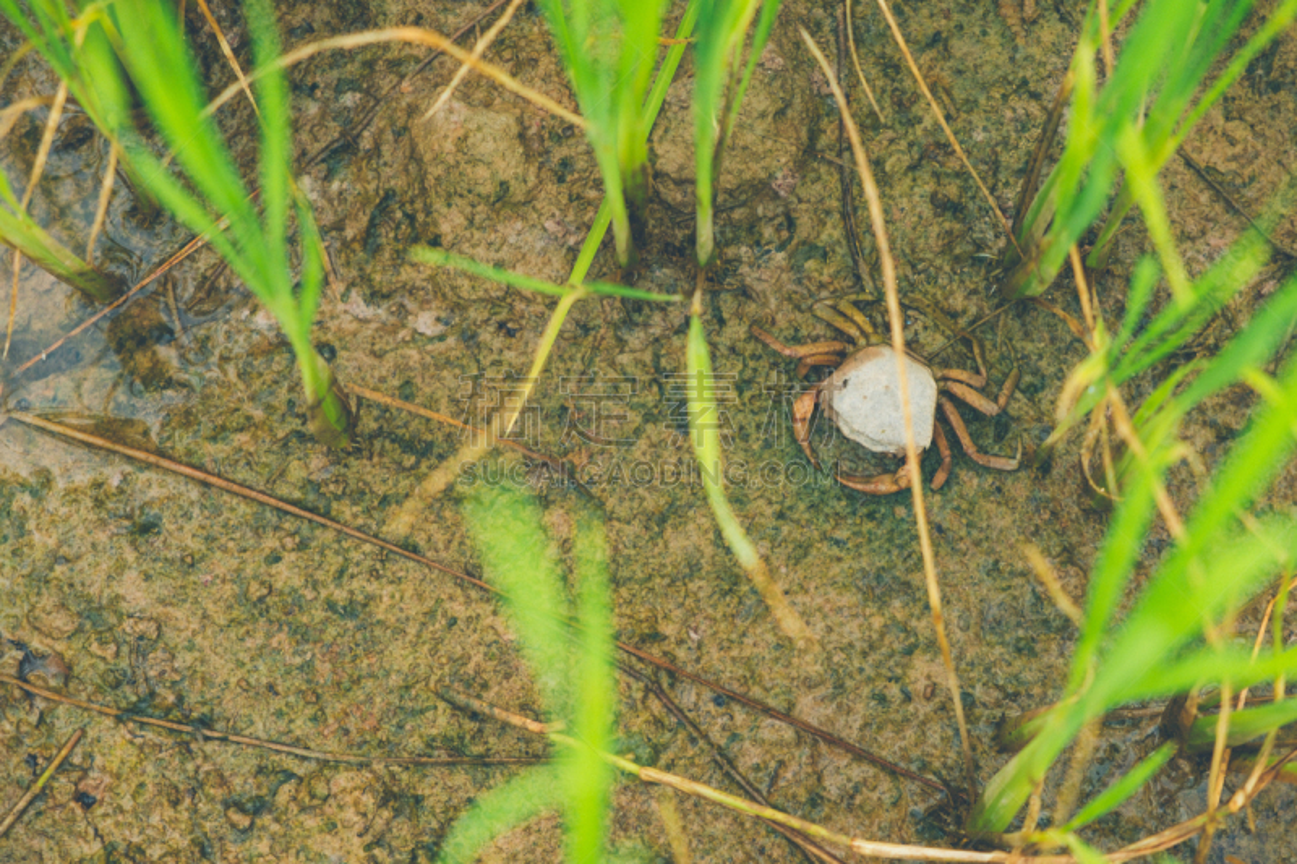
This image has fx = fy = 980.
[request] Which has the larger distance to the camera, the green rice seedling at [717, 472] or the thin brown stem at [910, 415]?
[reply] the green rice seedling
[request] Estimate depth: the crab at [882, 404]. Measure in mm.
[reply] 303 mm
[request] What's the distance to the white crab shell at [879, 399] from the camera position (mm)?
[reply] 303 mm
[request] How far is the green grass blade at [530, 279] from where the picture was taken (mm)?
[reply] 272 mm
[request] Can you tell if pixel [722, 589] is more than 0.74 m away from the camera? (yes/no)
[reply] no
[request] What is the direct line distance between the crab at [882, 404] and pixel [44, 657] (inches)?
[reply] 10.4 in
